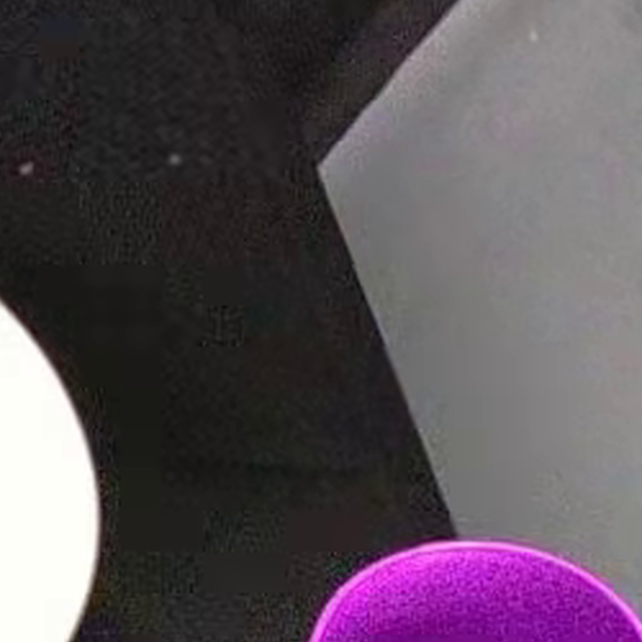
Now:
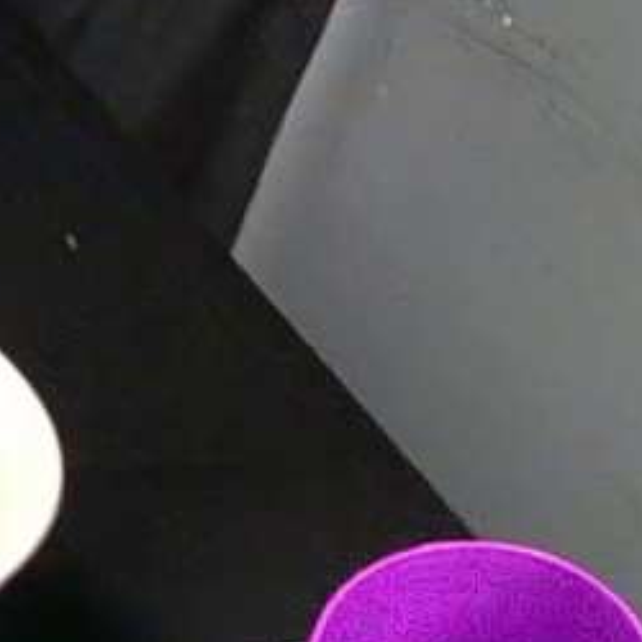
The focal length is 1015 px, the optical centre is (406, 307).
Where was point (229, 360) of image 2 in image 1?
[294, 335]
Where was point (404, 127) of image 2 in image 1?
[543, 85]
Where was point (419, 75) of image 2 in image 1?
[577, 38]
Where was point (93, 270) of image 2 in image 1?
[187, 198]
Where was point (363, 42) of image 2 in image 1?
out of view
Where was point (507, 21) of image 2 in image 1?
out of view
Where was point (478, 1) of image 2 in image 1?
out of view
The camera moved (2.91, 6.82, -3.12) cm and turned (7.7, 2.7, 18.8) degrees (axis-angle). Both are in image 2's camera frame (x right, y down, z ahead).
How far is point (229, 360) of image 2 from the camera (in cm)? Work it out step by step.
In image 1: (294, 335)
Lens distortion: small
With the camera's turn undone = (294, 335) rotated by (-7.7, -2.7, -18.8) degrees = (282, 515)
Parallax in y = 515 - 360 = 155 px
Pixels from centre = 515 - 307 = 208 px
Depth = (focal length × move down - pixels from centre × move ahead) / parallax = (1015 × 6.82 - 208 × (-3.12)) / 155 = (6922.3 - (-648.96)) / 155 = 7571.26 / 155 = 48.8 cm
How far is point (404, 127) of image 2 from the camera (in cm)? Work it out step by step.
In image 1: (543, 85)
Lens distortion: small
With the camera's turn undone = (543, 85) rotated by (-7.7, -2.7, -18.8) degrees = (438, 199)
Parallax in y = 199 - 127 = 72 px
Pixels from centre = 199 - 307 = -108 px
Depth = (focal length × move down - pixels from centre × move ahead) / parallax = (1015 × 6.82 - (-108) × (-3.12)) / 72 = (6922.3 - 336.96) / 72 = 6585.34 / 72 = 91.5 cm
